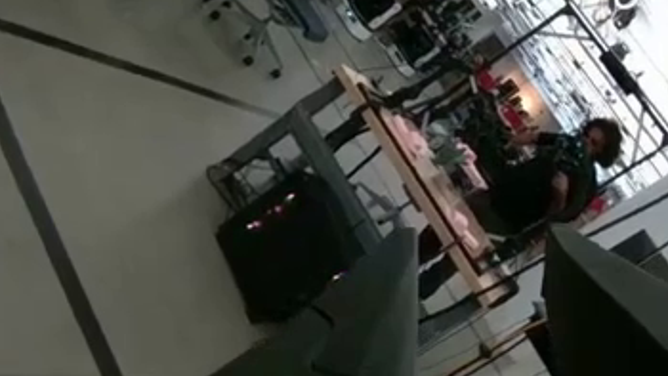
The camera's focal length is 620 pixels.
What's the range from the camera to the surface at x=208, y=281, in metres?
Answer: Maybe 2.593m.
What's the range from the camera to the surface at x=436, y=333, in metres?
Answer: Maybe 2.659m.
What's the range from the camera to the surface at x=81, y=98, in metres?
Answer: Maybe 2.595m.
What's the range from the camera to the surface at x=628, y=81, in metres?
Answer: Maybe 3.026m.
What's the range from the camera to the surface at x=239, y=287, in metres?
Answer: Maybe 2.735m.
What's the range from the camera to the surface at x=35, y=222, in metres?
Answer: Maybe 2.051m.
